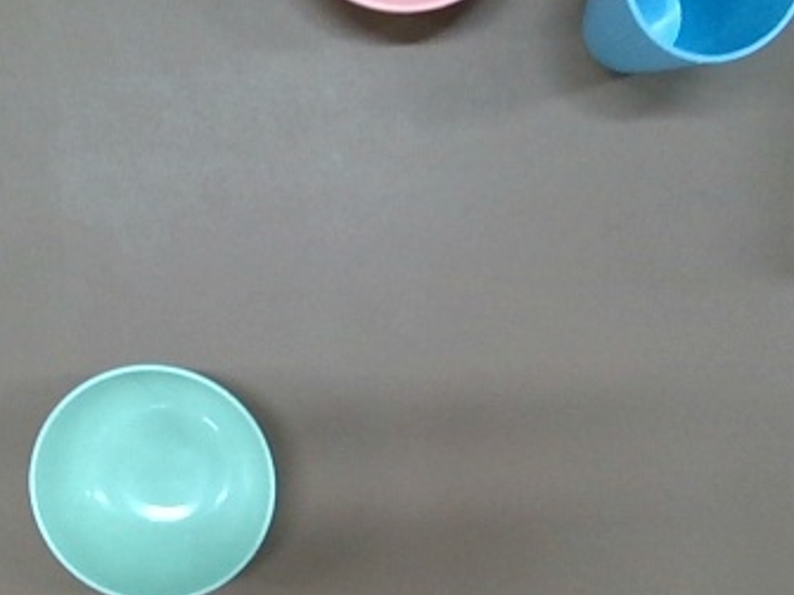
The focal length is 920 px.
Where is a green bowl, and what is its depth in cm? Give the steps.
Position in the image: (155, 482)
Edges: (29, 484), (276, 484)
Apparent span = 276 - 29 = 247 px
Physical span ≈ 13.6 cm
Distance from the camera = focal length * physical span / apparent span = 920 * 13.6 / 247 = 50.7 cm
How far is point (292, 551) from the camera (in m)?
0.561
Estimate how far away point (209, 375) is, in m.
0.545
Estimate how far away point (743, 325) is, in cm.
53.2
